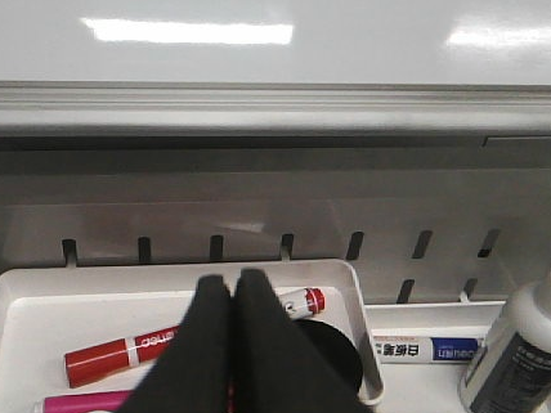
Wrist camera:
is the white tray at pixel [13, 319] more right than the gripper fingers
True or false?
False
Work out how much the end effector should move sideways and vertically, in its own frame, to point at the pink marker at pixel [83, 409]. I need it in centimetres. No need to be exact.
7 centimetres to the left, then 15 centimetres down
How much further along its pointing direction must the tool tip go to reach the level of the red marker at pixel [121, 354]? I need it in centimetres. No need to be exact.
17 centimetres
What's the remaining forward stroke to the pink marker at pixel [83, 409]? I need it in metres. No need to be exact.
0.14 metres
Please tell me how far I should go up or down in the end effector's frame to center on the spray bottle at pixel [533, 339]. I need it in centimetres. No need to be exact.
12 centimetres down
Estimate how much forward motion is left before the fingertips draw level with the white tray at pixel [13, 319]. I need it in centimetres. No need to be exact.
19 centimetres
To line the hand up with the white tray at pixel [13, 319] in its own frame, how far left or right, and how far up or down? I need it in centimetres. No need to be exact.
12 centimetres to the left, then 14 centimetres down
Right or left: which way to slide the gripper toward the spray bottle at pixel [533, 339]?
Right
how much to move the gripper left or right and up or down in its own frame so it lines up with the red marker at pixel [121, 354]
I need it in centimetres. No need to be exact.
6 centimetres to the left, then 14 centimetres down
